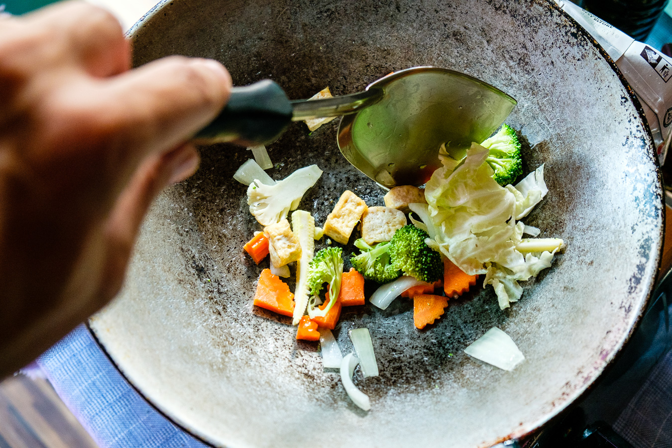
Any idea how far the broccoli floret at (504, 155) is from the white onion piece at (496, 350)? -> 11.6 cm
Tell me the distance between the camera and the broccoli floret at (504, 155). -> 34.3 cm
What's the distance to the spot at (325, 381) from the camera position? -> 32.3 cm
